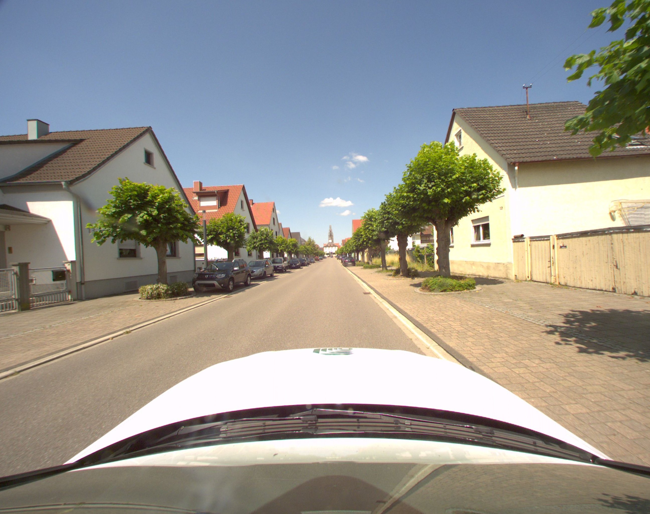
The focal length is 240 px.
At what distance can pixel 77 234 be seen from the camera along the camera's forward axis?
10293 mm

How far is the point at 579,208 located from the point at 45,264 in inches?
885

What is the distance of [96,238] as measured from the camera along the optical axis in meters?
9.27

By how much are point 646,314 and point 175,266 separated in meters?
20.2

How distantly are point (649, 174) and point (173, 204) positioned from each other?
776 inches

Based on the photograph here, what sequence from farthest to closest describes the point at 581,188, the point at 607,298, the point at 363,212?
the point at 363,212 → the point at 581,188 → the point at 607,298

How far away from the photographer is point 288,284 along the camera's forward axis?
14.5 meters

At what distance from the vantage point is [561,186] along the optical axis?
33.2 ft

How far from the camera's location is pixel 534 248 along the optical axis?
30.1 feet

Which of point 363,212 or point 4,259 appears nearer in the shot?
point 4,259

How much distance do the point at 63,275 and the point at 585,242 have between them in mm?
18507

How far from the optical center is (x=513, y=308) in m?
5.79

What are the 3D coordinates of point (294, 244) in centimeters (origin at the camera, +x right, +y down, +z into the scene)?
(-626, -200, 4362)

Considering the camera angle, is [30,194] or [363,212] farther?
[363,212]

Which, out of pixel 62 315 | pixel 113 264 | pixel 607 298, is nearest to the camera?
pixel 607 298

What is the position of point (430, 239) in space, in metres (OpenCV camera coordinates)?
(30.26, -4.89, 72.80)

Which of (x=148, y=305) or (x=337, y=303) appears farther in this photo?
(x=148, y=305)

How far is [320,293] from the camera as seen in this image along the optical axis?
33.7ft

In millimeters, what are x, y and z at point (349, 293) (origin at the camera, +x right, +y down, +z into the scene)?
(842, 1572, 10184)

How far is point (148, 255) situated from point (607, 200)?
22492mm

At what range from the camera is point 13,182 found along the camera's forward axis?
1031 centimetres

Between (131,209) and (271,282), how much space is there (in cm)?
904

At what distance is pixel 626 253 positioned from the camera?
6257 mm
